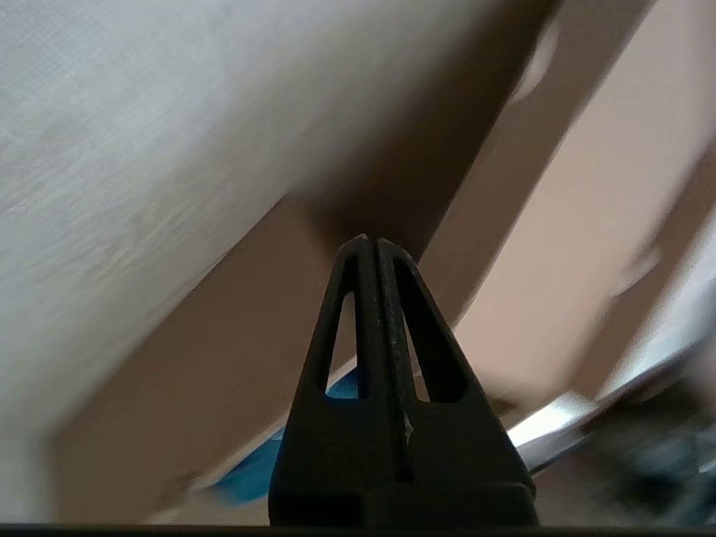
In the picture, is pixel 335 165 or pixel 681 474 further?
pixel 681 474

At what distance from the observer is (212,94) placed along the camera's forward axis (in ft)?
0.808

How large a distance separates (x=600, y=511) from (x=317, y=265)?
52.49 inches

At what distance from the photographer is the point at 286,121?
10.84 inches

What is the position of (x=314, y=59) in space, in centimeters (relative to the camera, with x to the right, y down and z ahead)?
(-2.4, -11.1, 25.7)

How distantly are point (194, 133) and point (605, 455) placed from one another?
1.308 meters

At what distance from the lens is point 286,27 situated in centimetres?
24.0

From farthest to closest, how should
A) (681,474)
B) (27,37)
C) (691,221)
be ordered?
(681,474)
(691,221)
(27,37)

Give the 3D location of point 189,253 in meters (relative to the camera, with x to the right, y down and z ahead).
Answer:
(-0.110, -0.009, 0.308)

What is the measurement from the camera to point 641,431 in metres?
1.135

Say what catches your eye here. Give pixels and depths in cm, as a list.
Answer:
- shoebox [210,357]: 31.3 cm

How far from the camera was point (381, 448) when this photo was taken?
75mm

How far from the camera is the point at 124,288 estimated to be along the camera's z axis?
303 millimetres

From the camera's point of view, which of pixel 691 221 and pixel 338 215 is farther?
pixel 691 221

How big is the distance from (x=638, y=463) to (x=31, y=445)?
4.063 ft

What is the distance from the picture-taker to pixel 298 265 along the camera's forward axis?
296mm

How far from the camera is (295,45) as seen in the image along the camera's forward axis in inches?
9.75

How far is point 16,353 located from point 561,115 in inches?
14.26
